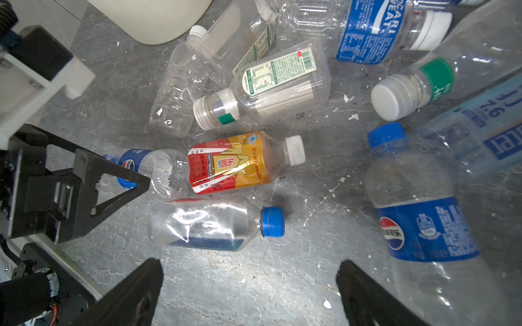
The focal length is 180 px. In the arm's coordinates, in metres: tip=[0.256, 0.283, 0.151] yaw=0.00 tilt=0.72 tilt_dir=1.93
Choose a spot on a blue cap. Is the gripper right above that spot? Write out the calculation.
Blue cap: at (272, 214)
Going straight down, the gripper lands at: (276, 234)
Error right in the image ≈ -0.003 m
Error up in the image ≈ 0.018 m
Image right, in the arm's axes = (cos(yaw), sin(yaw)) = (cos(0.00), sin(0.00)) = (1.000, 0.000)
Image up, in the arm's axes = (-sin(yaw), cos(yaw)) = (0.000, 1.000)
Move = error right × image right + error up × image up = -0.003 × (1.000, 0.000) + 0.018 × (0.000, 1.000) = (-0.003, 0.018) m
New position = tip + move = (0.256, 0.283) + (-0.003, 0.018) = (0.253, 0.301) m
Length of the move = √((-0.003)² + 0.018²) = 0.018 m
Lined up (within 0.02 m)? 0.018 < 0.02, so yes
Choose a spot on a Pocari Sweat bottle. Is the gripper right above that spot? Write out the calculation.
Pocari Sweat bottle: at (363, 30)
Going straight down, the gripper lands at: (276, 234)
Error right in the image ≈ 0.095 m
Error up in the image ≈ 0.185 m
Image right, in the arm's axes = (cos(yaw), sin(yaw)) = (cos(0.00), sin(0.00)) = (1.000, 0.000)
Image up, in the arm's axes = (-sin(yaw), cos(yaw)) = (0.000, 1.000)
Move = error right × image right + error up × image up = 0.095 × (1.000, 0.000) + 0.185 × (0.000, 1.000) = (0.095, 0.185) m
New position = tip + move = (0.256, 0.283) + (0.095, 0.185) = (0.351, 0.468) m
Length of the move = √(0.095² + 0.185²) = 0.208 m
Lined up (within 0.02 m)? 0.208 ≥ 0.02, so no
